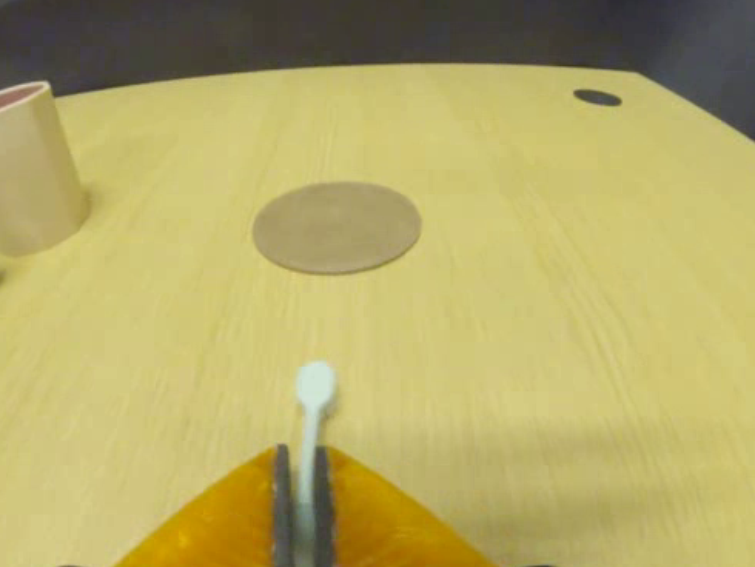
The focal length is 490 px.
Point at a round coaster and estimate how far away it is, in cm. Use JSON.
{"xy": [339, 225], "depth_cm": 26.9}
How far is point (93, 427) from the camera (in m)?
0.16
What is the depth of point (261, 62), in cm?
60.5
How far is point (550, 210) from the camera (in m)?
0.27
